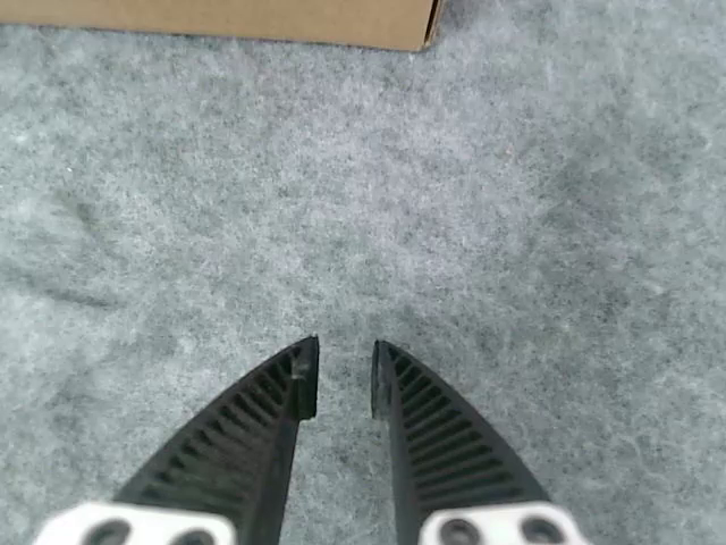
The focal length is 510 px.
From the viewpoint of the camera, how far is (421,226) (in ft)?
0.51

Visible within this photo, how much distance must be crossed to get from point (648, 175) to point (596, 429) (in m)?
0.08

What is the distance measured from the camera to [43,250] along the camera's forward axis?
0.498 ft

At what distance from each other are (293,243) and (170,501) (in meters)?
0.09

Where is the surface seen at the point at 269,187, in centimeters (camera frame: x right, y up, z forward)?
(-3.2, 2.6, 15.7)

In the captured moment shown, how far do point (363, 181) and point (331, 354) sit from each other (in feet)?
0.18

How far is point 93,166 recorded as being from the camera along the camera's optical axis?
6.18 inches

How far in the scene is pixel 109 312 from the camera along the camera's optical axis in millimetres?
148

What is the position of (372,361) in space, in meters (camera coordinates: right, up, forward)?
(0.000, -0.025, 0.142)

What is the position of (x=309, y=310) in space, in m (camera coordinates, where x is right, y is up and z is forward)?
(-0.019, -0.011, 0.150)

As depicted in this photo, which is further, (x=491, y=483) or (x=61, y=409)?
(x=61, y=409)

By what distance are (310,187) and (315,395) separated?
6.7cm

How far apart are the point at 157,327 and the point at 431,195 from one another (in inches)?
3.54

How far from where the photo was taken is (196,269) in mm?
151

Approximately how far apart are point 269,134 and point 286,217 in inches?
1.08

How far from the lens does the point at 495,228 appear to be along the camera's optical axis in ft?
0.51

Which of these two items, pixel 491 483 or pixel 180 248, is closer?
pixel 491 483

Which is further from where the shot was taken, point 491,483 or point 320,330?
point 320,330

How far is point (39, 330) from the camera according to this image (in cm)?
14.6

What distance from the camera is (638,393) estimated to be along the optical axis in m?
0.15

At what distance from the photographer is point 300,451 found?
142mm
